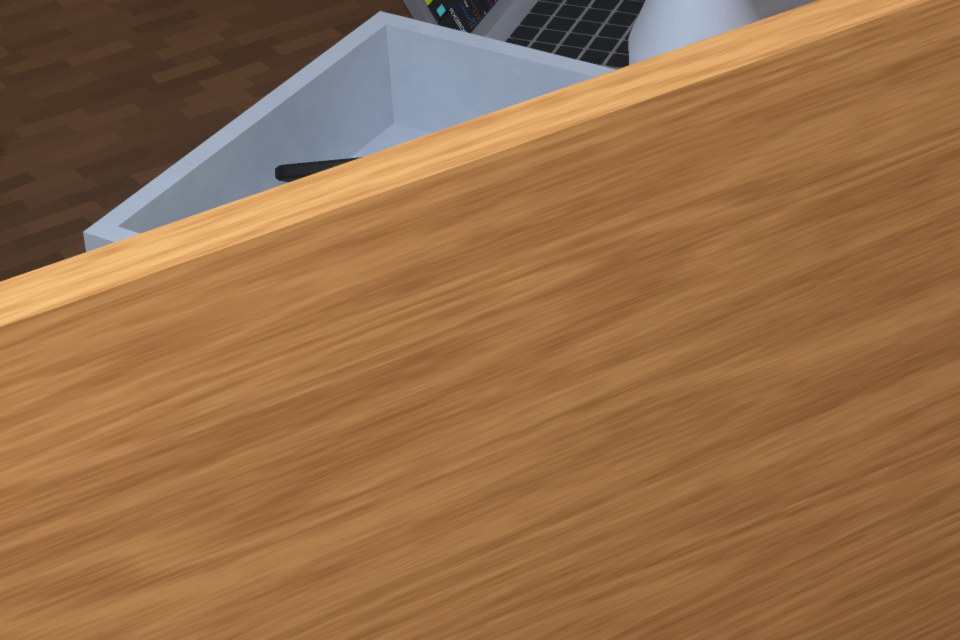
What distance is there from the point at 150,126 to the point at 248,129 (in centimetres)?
17.9

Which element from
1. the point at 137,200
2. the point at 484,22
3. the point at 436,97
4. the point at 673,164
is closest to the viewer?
the point at 673,164

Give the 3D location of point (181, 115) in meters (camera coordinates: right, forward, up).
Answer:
(-0.198, 1.685, 0.136)

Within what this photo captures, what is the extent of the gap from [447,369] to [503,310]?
0.077 ft

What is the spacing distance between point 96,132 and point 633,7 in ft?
1.24

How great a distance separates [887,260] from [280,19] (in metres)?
1.03

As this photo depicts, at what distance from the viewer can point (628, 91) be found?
731 mm

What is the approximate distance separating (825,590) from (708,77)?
0.22 m

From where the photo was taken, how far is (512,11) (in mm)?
1759

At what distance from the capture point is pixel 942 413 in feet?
2.84

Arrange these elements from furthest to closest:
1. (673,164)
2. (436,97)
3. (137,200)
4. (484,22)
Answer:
(484,22), (436,97), (137,200), (673,164)

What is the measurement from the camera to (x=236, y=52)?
1.75 m

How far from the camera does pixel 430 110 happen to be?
5.358 feet

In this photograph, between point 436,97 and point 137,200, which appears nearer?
point 137,200

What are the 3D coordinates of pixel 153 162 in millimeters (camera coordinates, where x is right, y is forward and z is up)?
(-211, 1636, 102)

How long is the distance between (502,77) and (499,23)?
0.17 m

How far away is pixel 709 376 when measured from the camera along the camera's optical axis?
31.31 inches

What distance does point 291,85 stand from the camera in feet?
5.10

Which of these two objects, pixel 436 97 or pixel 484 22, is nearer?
pixel 436 97

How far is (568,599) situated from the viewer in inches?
31.86

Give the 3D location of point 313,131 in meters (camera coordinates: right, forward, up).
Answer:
(-0.104, 1.577, 0.117)

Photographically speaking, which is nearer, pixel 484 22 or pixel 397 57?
pixel 397 57

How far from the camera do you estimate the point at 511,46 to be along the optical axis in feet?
5.19
